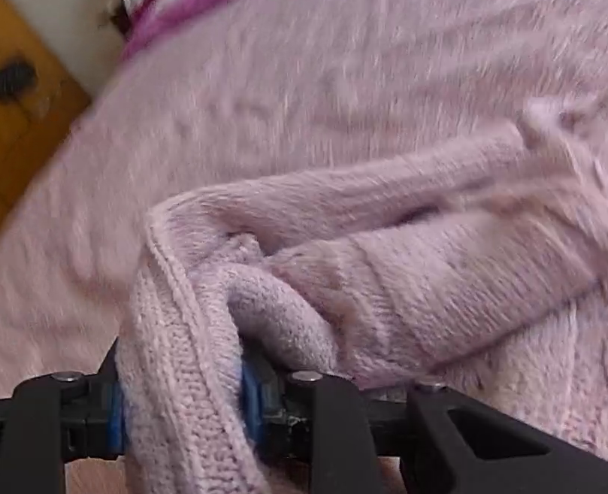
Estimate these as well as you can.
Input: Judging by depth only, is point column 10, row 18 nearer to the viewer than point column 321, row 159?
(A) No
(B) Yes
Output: (A)
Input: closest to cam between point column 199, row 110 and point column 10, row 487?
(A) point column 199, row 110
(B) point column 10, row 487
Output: (B)
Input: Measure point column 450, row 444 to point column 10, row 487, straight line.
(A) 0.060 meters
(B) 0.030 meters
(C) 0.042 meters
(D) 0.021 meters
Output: (A)
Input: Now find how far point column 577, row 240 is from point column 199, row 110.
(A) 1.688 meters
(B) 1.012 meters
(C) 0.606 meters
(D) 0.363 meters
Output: (C)
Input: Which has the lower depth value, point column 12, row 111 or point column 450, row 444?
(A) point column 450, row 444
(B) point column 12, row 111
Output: (A)
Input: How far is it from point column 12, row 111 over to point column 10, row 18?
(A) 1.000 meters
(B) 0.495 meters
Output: (B)
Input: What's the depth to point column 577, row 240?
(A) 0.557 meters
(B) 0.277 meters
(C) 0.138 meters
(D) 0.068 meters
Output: (C)
